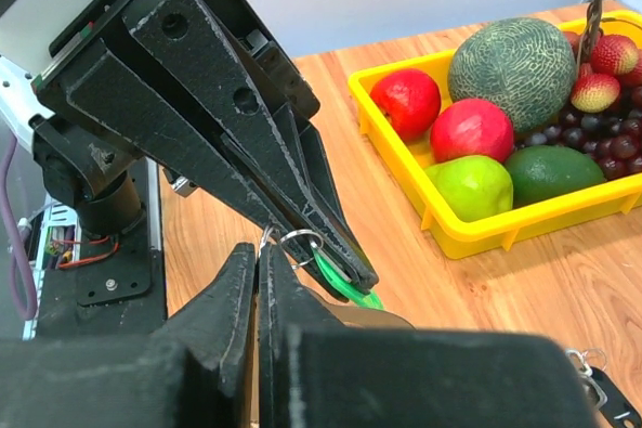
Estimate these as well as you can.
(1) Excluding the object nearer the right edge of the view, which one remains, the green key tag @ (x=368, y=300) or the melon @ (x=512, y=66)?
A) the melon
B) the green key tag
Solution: B
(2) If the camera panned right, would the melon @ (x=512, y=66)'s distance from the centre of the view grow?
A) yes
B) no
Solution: B
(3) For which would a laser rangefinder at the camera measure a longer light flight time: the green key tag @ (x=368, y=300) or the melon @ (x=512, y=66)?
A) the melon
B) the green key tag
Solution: A
